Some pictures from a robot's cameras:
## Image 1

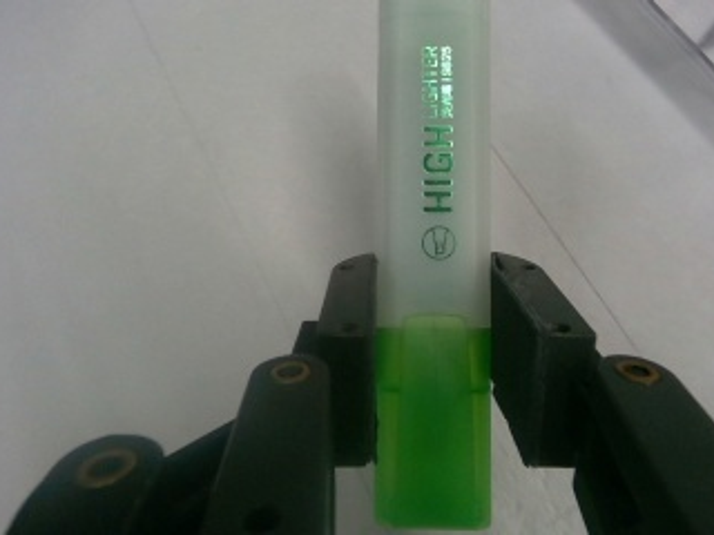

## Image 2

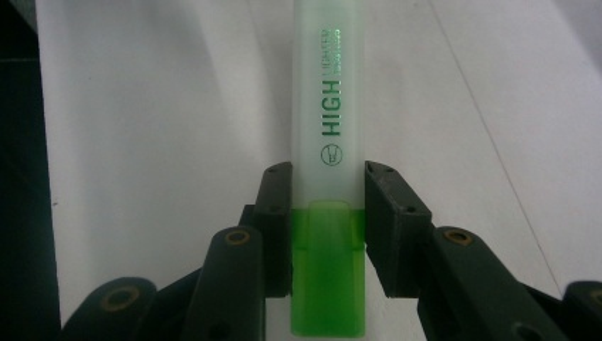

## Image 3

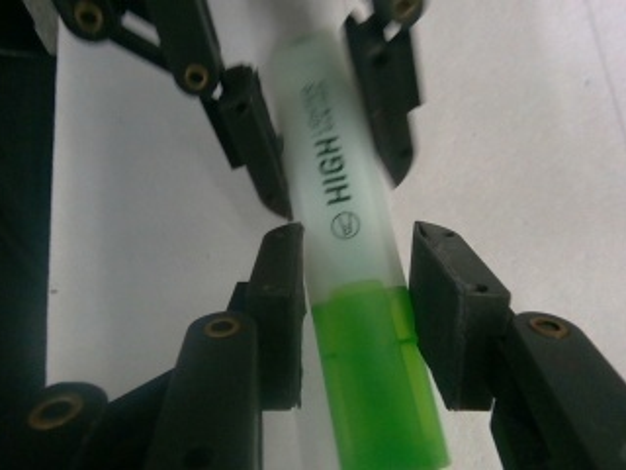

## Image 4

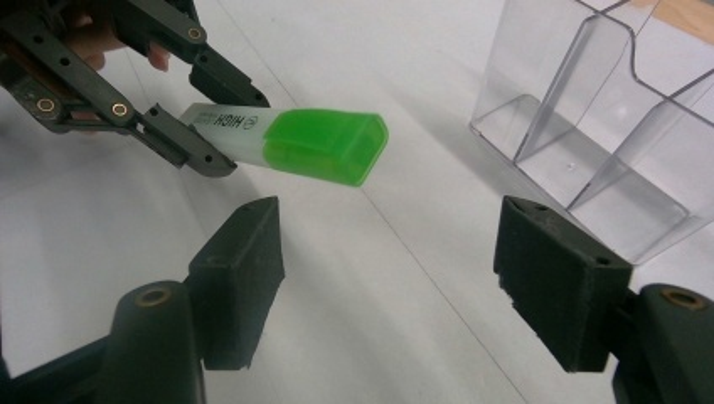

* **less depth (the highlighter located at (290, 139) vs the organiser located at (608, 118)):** the highlighter
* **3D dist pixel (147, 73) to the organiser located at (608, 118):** 31 cm
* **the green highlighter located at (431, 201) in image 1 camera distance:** 8 cm
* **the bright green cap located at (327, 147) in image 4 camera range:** 12 cm
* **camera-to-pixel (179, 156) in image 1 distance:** 18 cm
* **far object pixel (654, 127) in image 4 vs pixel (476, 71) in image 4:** pixel (476, 71) in image 4
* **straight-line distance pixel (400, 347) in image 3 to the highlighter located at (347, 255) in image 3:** 2 cm
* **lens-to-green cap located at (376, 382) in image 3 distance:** 8 cm
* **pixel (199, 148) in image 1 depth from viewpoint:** 18 cm
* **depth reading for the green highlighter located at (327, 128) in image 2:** 9 cm
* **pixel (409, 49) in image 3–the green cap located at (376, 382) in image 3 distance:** 7 cm
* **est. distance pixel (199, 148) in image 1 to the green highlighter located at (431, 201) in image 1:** 12 cm
